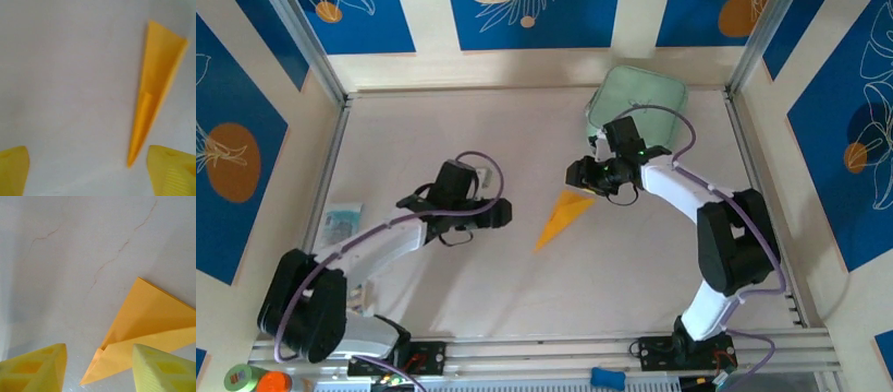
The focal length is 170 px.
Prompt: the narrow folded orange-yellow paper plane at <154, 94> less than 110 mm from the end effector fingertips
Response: No.

